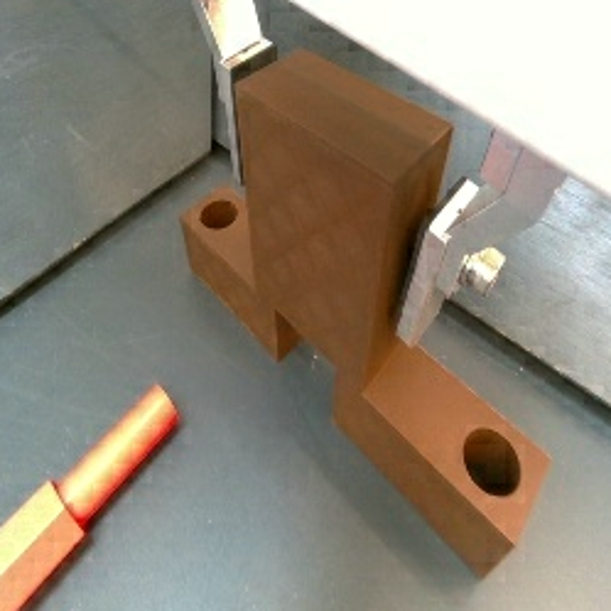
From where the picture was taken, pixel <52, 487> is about 0.135 meters away.
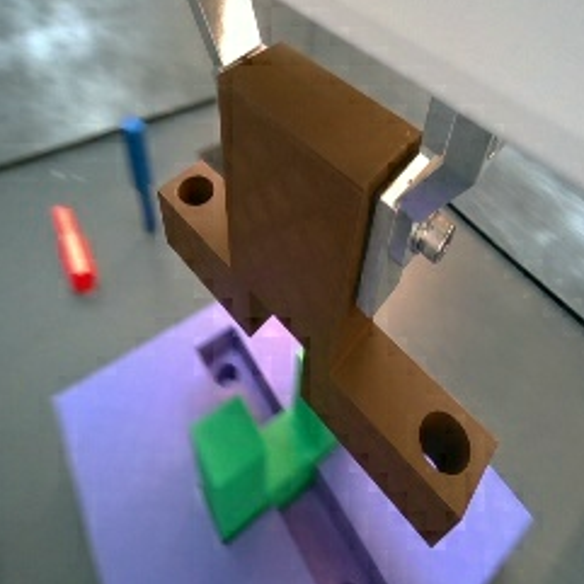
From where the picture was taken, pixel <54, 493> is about 0.277 meters away.
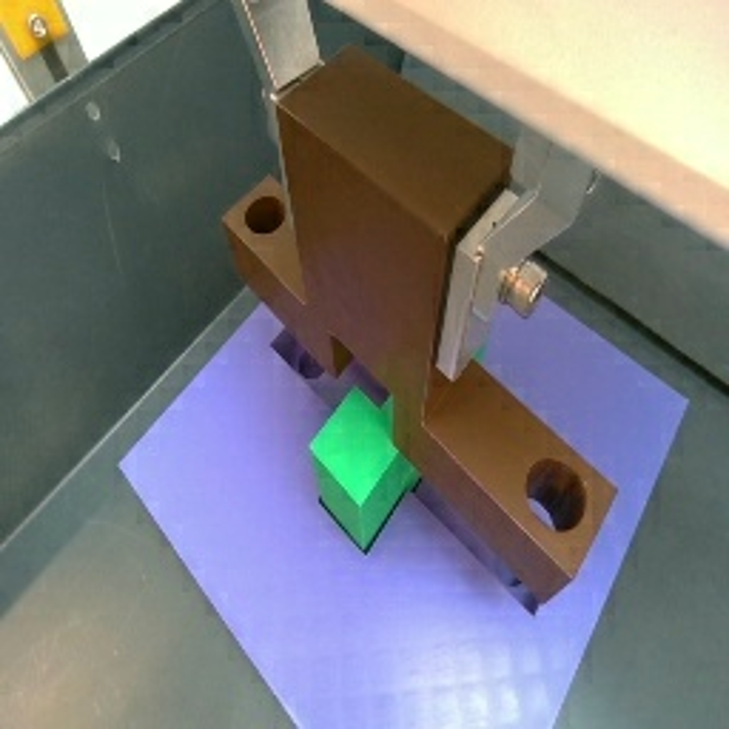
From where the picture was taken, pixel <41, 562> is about 0.281 meters away.
